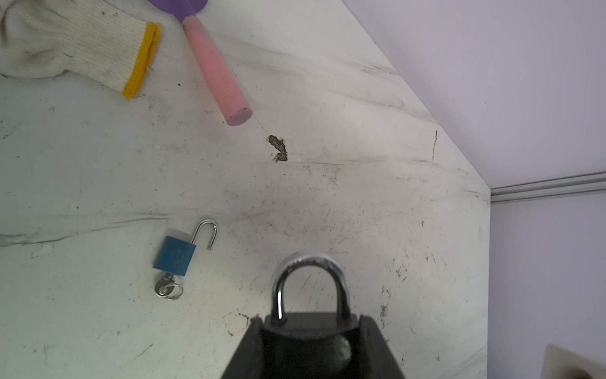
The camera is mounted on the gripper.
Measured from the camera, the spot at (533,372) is 52.6 cm away.
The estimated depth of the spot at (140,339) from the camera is 21.0 cm.
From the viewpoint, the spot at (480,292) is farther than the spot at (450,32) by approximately 14.4 cm.
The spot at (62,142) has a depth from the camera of 19.9 cm.
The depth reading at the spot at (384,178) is 41.9 cm.
